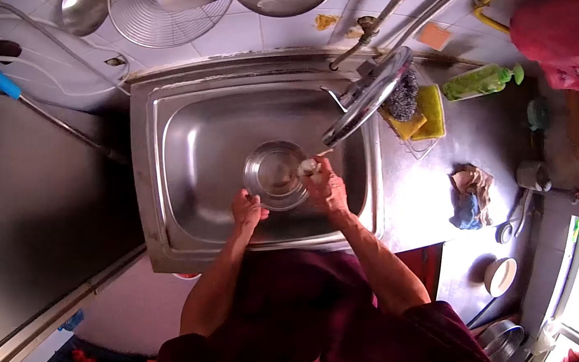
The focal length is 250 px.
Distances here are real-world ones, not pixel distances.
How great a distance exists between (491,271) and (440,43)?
0.76 meters

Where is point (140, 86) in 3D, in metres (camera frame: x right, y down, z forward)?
(-0.410, -0.248, 0.571)

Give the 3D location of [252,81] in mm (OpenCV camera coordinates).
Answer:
(-95, -247, 594)

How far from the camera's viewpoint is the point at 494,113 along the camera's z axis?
618mm

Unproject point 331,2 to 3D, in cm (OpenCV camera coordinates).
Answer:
(7.0, -31.1, 35.9)

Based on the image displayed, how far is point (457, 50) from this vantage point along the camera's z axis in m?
0.52

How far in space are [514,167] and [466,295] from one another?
1.641 feet

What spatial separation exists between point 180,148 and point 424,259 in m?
0.88

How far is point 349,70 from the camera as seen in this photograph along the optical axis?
0.59 metres

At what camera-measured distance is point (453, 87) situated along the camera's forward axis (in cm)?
56.4

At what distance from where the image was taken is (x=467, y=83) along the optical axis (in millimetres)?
500

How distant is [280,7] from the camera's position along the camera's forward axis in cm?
22.6

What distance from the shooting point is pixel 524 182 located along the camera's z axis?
2.012ft

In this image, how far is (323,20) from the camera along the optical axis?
1.347 feet

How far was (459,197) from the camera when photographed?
24.91 inches
